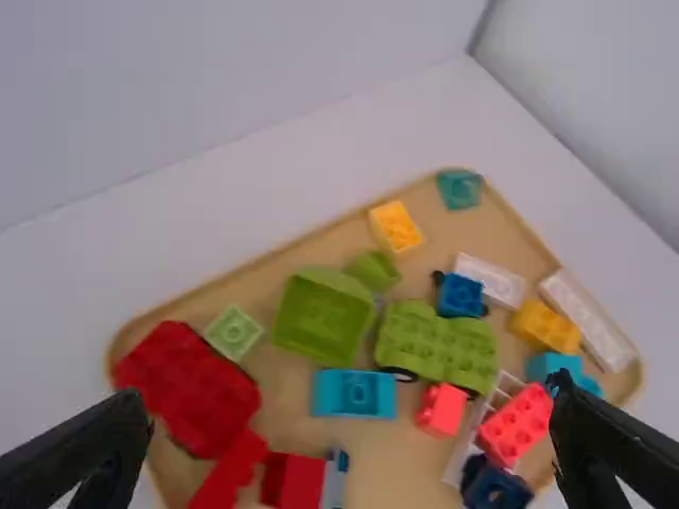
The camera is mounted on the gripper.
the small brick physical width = 0.037 metres
